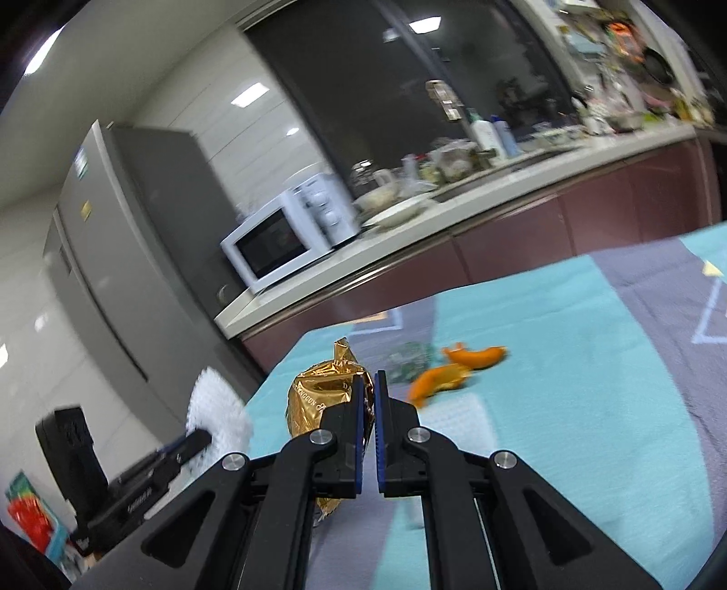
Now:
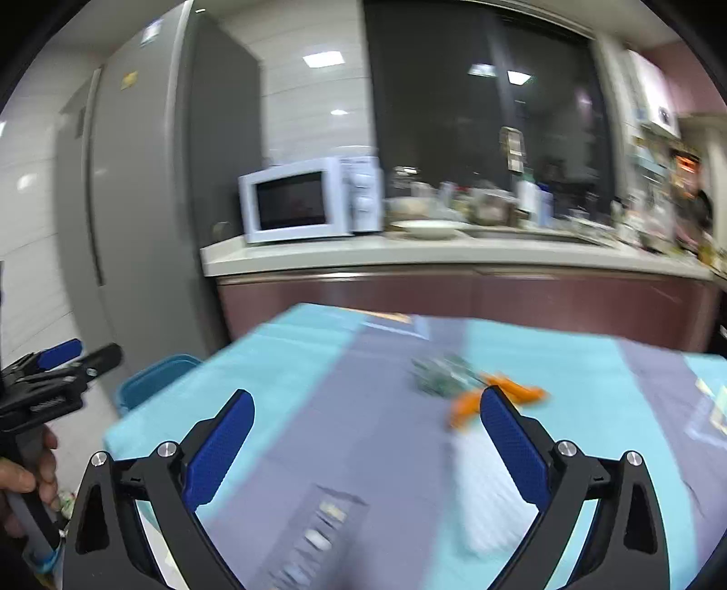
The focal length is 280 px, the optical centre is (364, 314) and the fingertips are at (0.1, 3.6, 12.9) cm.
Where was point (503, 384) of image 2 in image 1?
[457, 355]
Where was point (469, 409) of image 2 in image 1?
[421, 392]
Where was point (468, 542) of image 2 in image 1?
[417, 518]
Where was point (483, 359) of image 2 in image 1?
[449, 331]
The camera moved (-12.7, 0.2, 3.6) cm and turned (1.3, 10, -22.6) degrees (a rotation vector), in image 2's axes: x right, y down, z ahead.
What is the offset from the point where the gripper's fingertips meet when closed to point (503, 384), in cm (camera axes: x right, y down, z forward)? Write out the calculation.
In image 1: (457, 355)
Lens distortion: too large to triangulate
Depth by eye ≈ 26.5 cm
Right of the camera ≈ 14.8 cm
Down from the camera ≈ 7.4 cm
From the fingertips = (right, down, depth) − fingertips = (14.8, 7.4, 26.5) − (0.1, 3.6, 12.9) = (14.7, 3.8, 13.6) cm
Between the fingers? no
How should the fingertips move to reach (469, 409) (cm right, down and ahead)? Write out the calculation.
In image 1: (421, 392)
Lens distortion: too large to triangulate
Depth by eye ≈ 24.5 cm
Right of the camera ≈ 10.1 cm
Down from the camera ≈ 9.1 cm
From the fingertips = (right, down, depth) − fingertips = (10.1, 9.1, 24.5) − (0.1, 3.6, 12.9) = (10.0, 5.5, 11.6) cm
Between the fingers? no
